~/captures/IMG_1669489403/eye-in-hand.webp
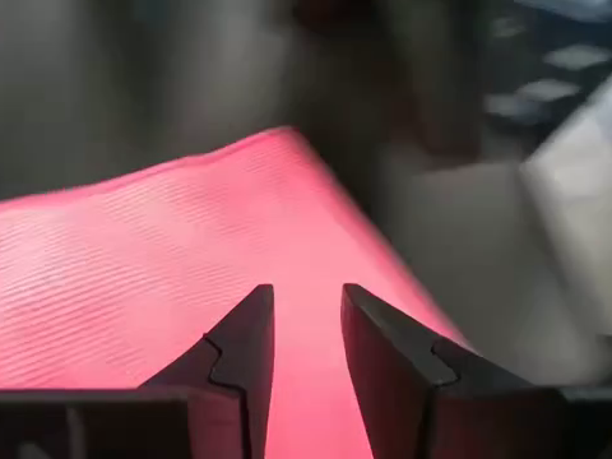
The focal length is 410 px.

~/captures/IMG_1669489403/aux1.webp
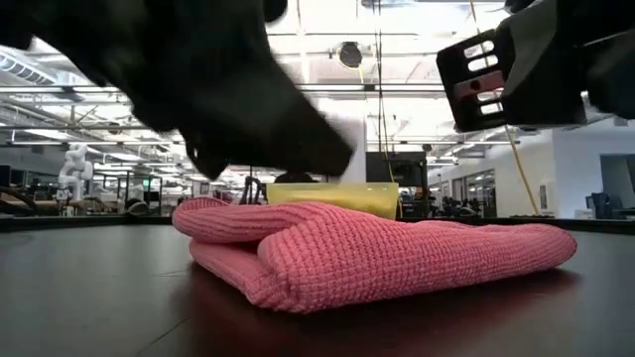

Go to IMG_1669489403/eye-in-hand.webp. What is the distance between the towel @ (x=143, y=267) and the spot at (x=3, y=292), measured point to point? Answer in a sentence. The segment joining the towel @ (x=143, y=267) and the spot at (x=3, y=292) has a length of 5.0 centimeters.
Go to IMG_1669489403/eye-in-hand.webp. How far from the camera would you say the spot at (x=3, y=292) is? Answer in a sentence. The spot at (x=3, y=292) lies at roughly 13.9 centimeters from the camera.
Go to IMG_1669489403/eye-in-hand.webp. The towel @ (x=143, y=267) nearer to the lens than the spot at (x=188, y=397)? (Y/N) N
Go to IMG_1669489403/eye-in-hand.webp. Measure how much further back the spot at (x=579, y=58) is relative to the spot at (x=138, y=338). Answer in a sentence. The spot at (x=579, y=58) is farther from the camera than the spot at (x=138, y=338) by 34.5 centimeters.
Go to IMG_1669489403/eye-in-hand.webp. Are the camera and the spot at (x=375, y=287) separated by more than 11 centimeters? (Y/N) Y
